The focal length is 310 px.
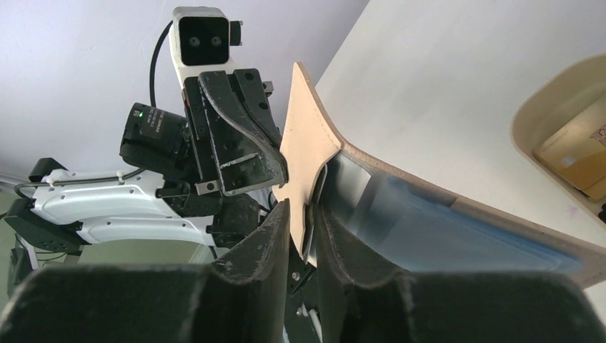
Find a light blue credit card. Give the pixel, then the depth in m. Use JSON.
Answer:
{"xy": [457, 229], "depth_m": 0.120}

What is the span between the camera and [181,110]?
27.02 inches

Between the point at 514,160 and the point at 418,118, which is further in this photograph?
the point at 418,118

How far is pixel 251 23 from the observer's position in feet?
2.083

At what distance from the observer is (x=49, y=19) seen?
21.03 inches

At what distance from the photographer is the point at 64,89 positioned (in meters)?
0.599

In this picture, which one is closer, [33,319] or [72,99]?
[33,319]

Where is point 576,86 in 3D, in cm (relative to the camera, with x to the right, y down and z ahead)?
(23.9, -7.5, 26.9)

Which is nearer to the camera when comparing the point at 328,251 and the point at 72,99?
the point at 328,251

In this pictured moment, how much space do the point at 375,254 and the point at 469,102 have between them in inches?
13.74

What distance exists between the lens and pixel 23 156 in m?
0.650

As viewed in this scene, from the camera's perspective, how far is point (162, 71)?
63.2 cm

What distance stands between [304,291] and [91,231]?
1.078 ft

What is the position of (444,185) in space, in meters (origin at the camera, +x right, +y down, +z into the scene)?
(0.161, 0.016, 0.356)

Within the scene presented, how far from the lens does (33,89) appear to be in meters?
0.585

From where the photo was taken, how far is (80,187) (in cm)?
38.7

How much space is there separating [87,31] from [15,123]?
24.6 centimetres

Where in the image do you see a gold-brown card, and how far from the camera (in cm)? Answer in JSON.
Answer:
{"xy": [572, 153], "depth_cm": 26.1}
